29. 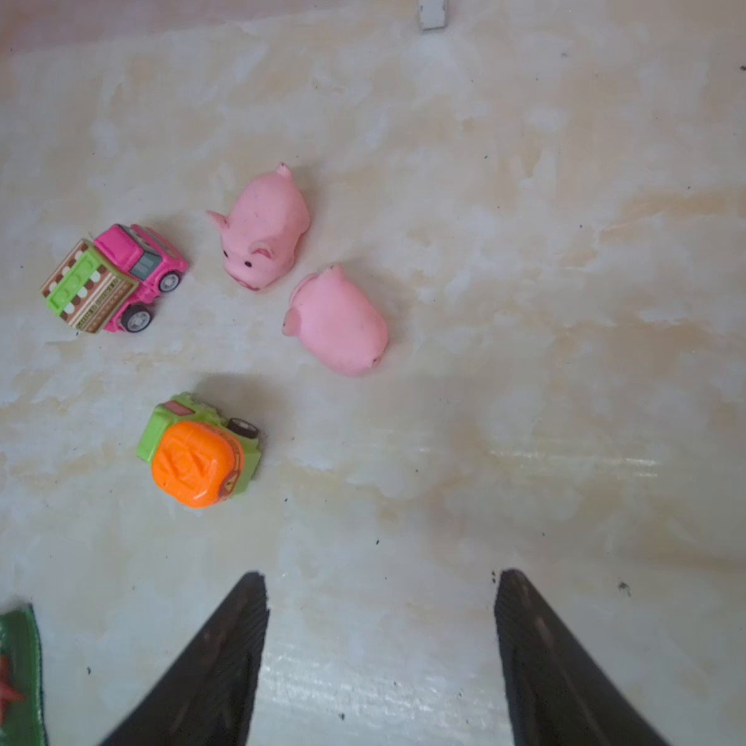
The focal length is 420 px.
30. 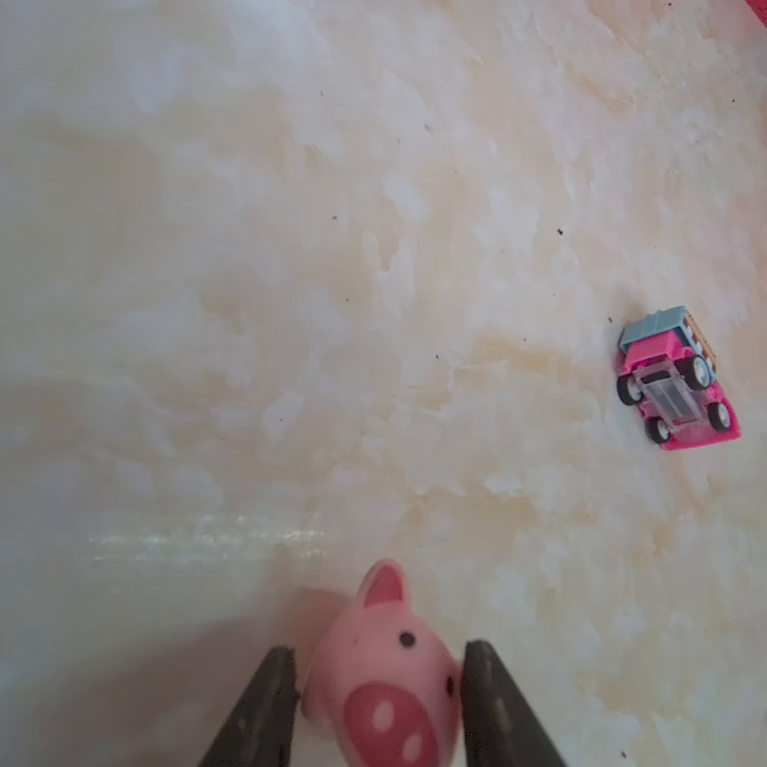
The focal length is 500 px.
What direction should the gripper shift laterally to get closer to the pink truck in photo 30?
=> Right.
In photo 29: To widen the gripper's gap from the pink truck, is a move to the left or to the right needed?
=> Right.
